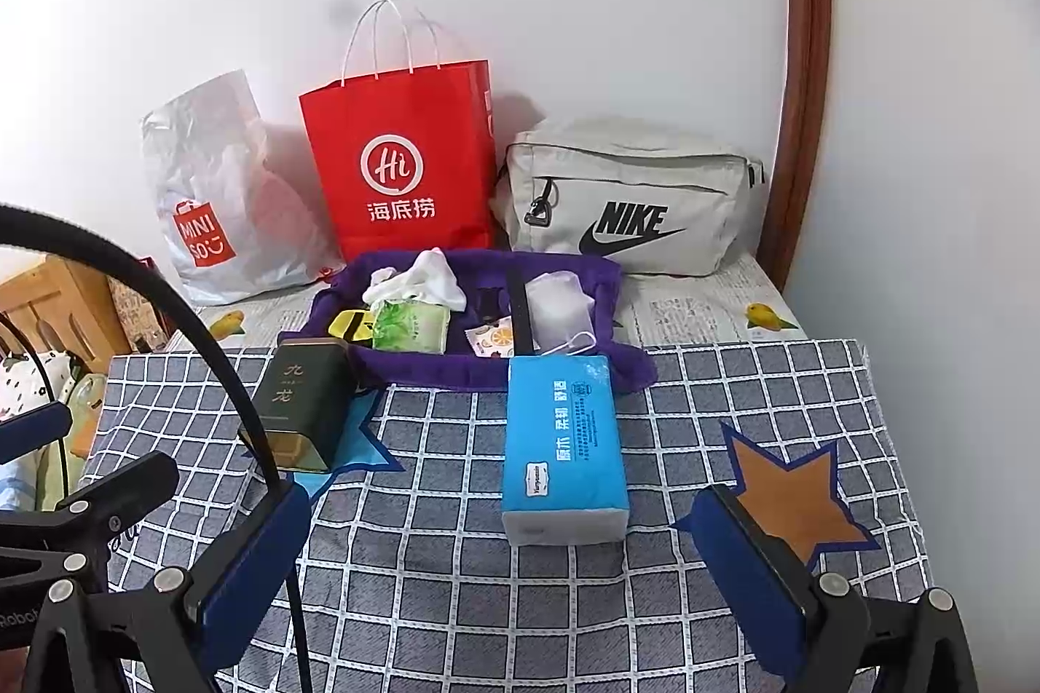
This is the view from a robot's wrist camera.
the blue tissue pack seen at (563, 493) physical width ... 3.3 in.
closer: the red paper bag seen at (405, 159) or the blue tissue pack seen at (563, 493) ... The blue tissue pack.
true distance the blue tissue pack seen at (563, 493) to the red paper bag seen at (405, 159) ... 17.5 in.
